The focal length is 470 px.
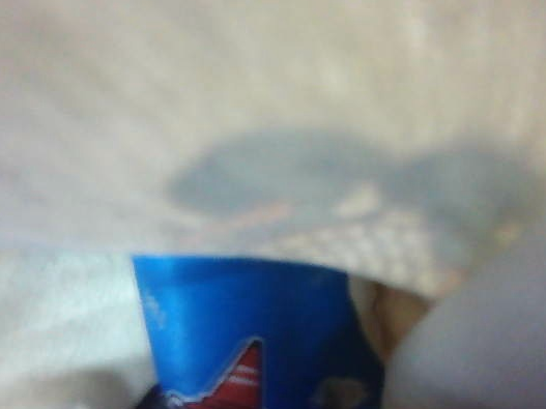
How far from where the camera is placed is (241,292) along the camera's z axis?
95mm

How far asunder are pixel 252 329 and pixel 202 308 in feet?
0.035

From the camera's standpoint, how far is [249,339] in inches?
3.68

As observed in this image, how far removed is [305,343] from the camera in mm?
97

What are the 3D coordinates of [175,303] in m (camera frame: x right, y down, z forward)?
(-0.019, 0.020, 0.094)

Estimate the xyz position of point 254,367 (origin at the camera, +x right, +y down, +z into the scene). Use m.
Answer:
(-0.004, 0.032, 0.092)

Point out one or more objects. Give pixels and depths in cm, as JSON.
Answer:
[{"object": "case", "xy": [248, 355], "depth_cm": 9.3}]

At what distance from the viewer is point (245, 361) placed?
9.2cm

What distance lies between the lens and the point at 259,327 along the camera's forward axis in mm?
94

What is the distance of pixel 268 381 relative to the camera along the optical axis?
0.092m

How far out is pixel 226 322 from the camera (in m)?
0.093

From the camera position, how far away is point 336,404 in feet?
0.321
